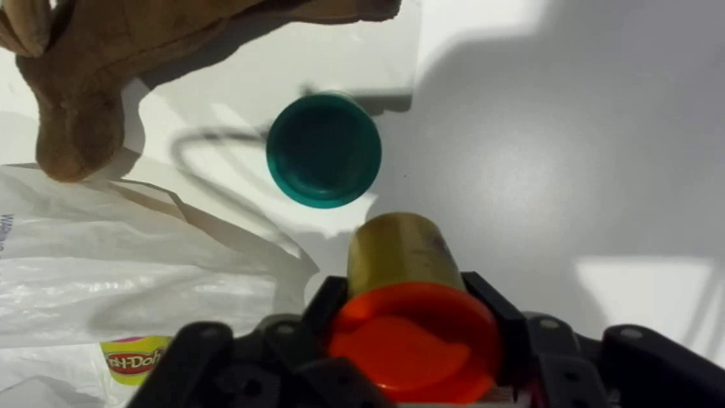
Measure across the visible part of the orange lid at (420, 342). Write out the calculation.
Actual size ~ 4.9 cm
Opposite edges: (331, 340), (500, 344)
Size in the image = sqrt((500 - 331)**2 + (344 - 340)**2) = 169 px
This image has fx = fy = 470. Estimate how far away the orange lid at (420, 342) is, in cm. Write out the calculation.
Depth = focal length * actual size / size in the image = 470 * 4.9 / 169 = 13.6 cm
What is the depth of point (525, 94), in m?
0.24
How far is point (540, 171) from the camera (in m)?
0.25
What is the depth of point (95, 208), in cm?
23.5
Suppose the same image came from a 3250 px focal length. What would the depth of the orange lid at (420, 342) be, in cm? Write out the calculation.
Depth = focal length * actual size / size in the image = 3250 * 4.9 / 169 = 94.2 cm
